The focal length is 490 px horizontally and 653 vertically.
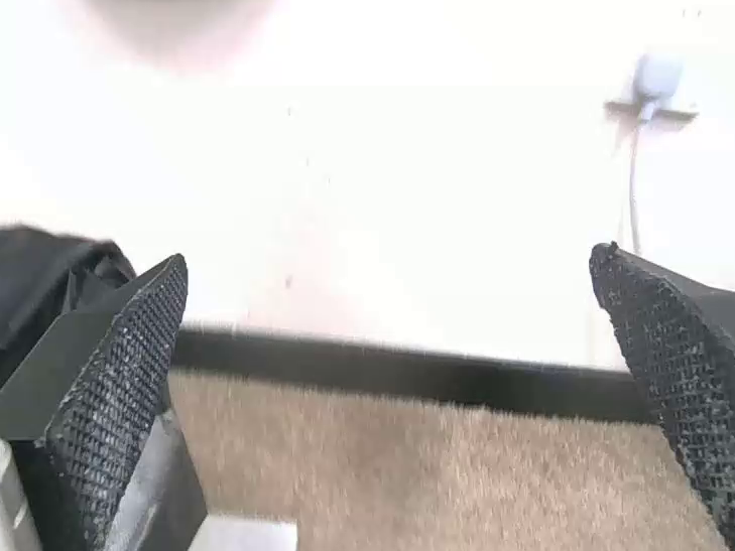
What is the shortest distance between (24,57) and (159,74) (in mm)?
142

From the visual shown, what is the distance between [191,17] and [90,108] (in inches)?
5.47

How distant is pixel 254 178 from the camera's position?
0.52 meters

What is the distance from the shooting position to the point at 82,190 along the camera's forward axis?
0.53 metres

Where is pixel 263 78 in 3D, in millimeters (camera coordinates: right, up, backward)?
(-104, 148, -477)

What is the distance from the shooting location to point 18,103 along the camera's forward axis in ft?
1.62

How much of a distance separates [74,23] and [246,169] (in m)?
0.20

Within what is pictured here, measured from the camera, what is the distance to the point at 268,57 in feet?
1.54

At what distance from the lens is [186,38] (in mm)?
464

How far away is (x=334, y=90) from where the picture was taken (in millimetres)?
480

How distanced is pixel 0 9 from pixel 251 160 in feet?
0.88

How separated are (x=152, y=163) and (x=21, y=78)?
14.5 cm

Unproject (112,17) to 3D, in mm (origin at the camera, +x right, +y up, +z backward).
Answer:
(-250, 190, -458)

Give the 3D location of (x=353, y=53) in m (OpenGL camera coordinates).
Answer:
(-0.014, 0.161, -0.465)

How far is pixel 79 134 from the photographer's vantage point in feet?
1.66

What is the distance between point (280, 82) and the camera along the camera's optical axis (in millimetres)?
478

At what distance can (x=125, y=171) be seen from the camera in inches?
20.57
